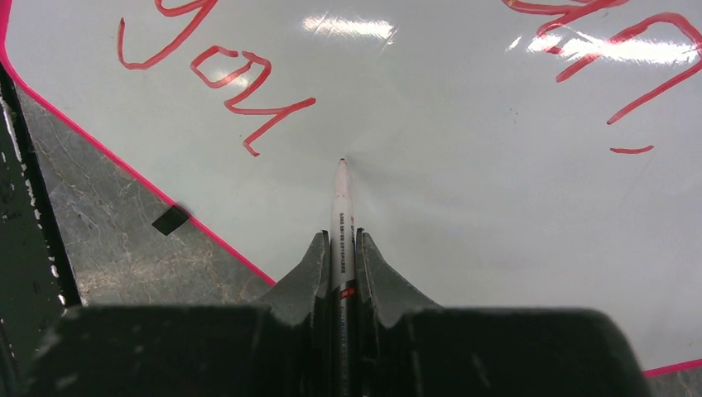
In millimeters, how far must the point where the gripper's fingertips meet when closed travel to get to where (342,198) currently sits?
19

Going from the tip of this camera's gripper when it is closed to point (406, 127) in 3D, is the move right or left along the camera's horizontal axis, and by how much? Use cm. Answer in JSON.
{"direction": "right", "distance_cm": 3.0}

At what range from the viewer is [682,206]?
6.49 inches

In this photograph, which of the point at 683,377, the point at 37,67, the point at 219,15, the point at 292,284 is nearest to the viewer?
the point at 292,284

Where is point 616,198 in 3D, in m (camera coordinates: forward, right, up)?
(0.170, 0.128, 0.000)

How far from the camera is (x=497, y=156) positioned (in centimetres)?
17.2

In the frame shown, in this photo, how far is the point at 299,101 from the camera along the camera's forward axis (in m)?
0.18

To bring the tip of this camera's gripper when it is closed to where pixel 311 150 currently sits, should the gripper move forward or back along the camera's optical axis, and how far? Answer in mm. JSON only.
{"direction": "forward", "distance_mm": 44}

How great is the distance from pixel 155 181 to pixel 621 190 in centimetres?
26.3

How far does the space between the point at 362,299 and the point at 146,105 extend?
0.613 feet

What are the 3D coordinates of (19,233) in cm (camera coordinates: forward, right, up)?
(24.3, -22.6, -2.3)

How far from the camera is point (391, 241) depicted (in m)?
0.21

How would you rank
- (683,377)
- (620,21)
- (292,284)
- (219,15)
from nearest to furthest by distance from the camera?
(292,284) → (620,21) → (219,15) → (683,377)

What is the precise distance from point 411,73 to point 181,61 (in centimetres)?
11.6

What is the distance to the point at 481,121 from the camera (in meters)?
0.16

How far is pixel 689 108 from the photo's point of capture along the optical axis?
143 mm

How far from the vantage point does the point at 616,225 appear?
0.18 m

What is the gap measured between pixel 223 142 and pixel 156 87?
45 millimetres

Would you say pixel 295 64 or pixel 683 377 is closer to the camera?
pixel 295 64

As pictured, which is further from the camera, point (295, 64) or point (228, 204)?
point (228, 204)

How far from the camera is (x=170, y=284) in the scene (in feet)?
0.89

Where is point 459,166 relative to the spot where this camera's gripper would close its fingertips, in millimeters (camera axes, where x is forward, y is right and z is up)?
(30, 57, 33)

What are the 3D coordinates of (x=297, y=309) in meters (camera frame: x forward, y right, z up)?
(0.069, -0.010, -0.021)

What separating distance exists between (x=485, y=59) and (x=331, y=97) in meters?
0.07

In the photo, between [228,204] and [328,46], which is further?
[228,204]

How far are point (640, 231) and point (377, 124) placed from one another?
14.1 cm

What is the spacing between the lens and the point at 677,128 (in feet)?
0.49
